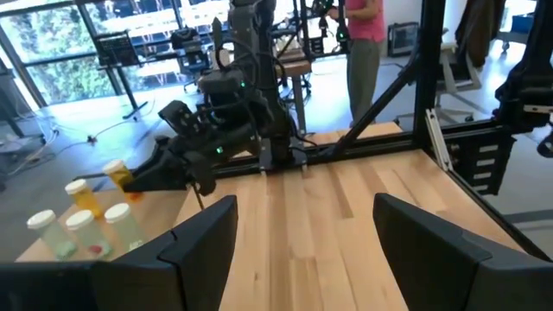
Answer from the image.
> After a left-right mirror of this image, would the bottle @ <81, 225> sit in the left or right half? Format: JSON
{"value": "right"}
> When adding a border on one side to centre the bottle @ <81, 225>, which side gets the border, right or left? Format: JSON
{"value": "left"}
